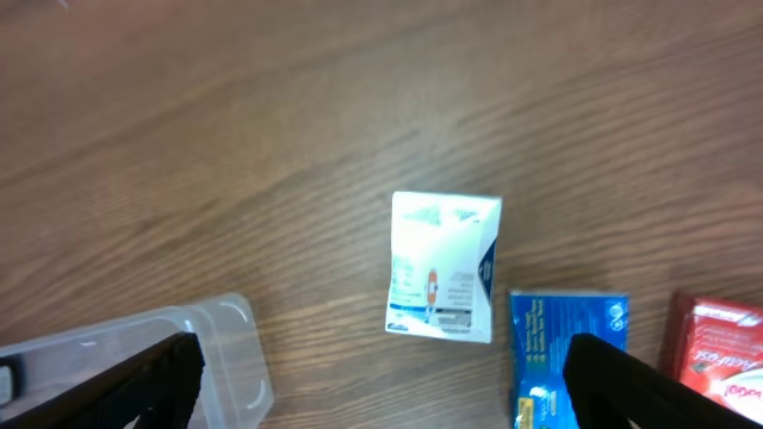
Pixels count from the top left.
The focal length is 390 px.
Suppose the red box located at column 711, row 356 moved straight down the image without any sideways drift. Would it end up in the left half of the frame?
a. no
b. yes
a
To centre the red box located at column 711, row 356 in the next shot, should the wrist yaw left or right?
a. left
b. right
b
